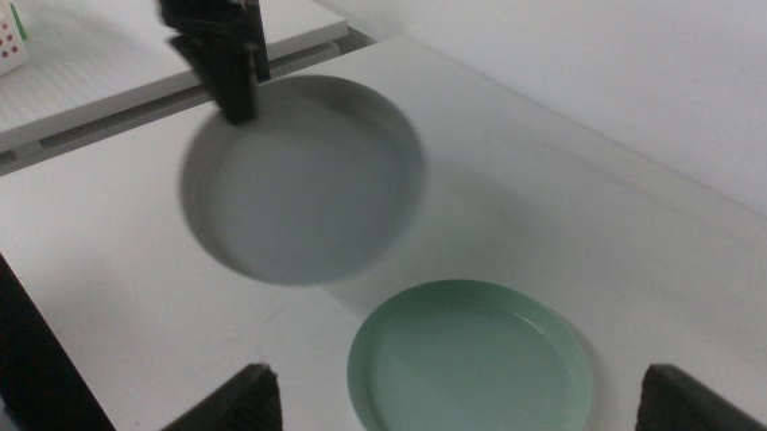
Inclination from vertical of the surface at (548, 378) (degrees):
89
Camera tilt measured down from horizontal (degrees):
39
